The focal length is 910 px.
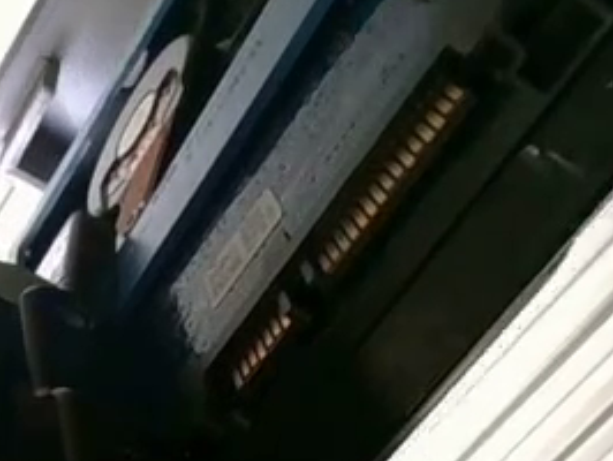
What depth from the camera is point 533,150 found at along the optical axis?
94mm

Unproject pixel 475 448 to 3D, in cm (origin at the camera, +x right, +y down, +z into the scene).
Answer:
(7.5, 9.8, 42.1)

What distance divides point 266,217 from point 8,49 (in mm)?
232

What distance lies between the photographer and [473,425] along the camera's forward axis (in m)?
0.416

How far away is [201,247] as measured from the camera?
0.123m

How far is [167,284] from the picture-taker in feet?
0.413

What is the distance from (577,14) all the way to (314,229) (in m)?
0.032

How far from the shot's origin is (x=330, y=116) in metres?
0.110

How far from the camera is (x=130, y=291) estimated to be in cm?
12.9

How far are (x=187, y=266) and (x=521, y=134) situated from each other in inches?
1.92

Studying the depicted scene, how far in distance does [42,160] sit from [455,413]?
0.212 m

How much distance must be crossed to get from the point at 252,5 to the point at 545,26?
7.3 cm

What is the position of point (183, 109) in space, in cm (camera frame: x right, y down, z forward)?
(-2.1, -2.1, 15.8)

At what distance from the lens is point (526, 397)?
0.415 m

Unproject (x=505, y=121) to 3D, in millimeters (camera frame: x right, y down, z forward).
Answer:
(18, -10, 94)

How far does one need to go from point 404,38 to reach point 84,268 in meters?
0.064

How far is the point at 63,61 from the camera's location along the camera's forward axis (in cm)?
31.6

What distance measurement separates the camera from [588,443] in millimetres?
431
